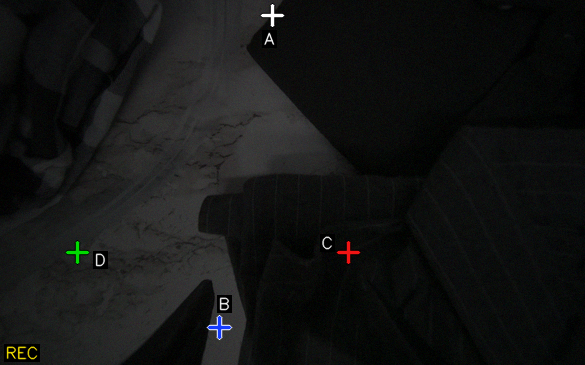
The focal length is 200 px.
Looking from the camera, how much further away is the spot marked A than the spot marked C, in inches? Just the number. 1.4
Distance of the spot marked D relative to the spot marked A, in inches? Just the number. 8.0
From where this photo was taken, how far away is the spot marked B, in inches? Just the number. 5.2
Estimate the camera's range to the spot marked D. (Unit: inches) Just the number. 5.6
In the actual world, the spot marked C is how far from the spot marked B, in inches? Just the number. 3.8
